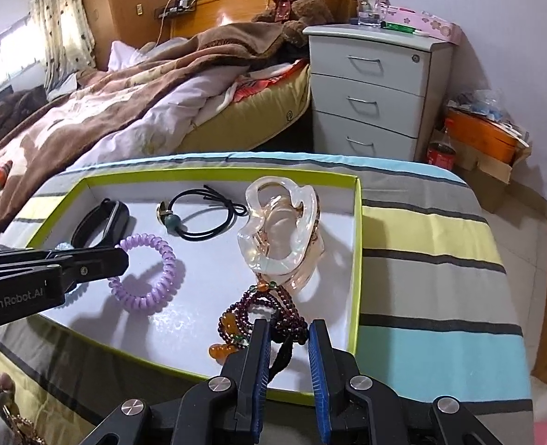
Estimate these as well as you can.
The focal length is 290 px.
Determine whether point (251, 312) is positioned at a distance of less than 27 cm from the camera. yes
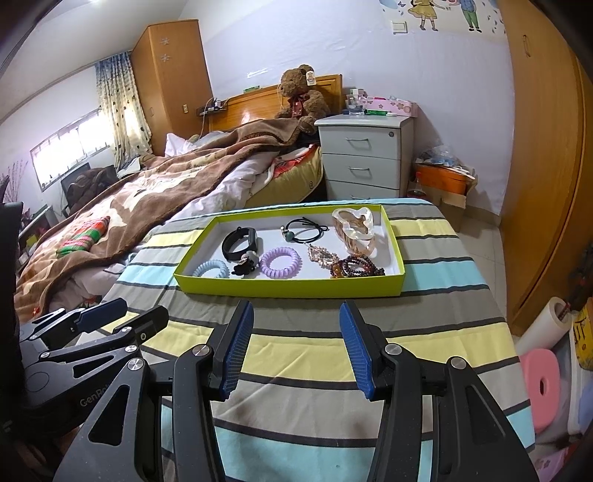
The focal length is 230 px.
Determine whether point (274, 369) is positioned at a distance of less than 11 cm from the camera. no
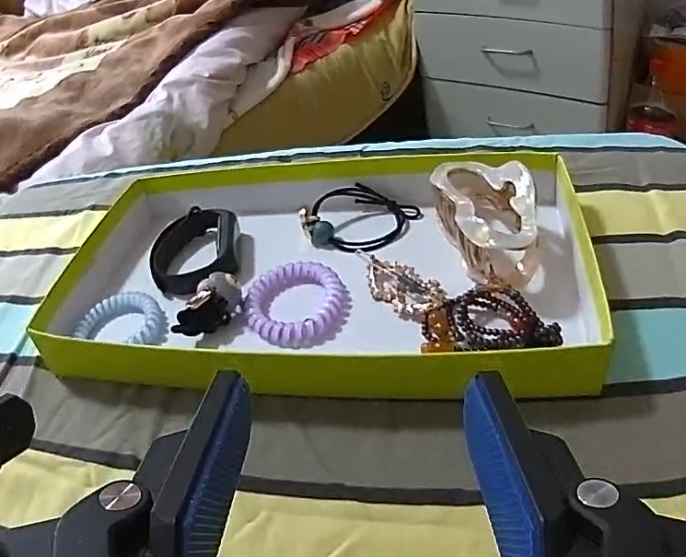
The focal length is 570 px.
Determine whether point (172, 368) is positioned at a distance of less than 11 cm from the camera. no
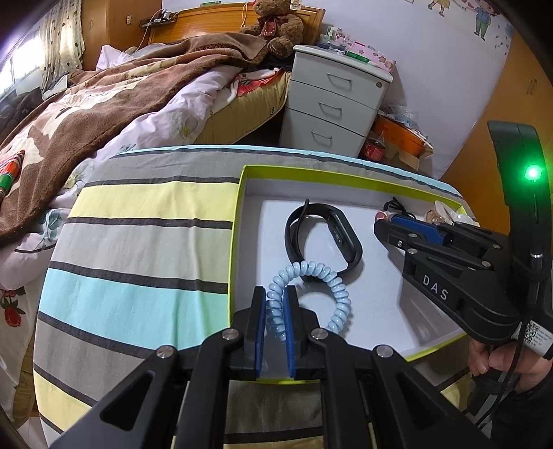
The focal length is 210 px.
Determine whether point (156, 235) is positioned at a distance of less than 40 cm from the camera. yes
